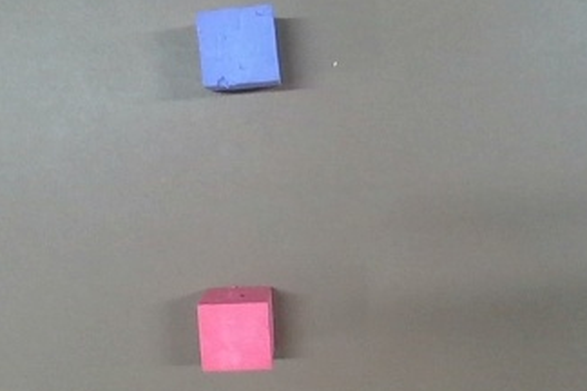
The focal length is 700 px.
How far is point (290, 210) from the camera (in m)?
0.634
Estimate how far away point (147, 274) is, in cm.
64.4
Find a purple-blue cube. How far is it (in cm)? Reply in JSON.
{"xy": [238, 35], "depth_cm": 55.0}
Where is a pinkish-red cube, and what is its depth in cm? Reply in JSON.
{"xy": [234, 314], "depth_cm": 59.0}
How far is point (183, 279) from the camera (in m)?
0.645
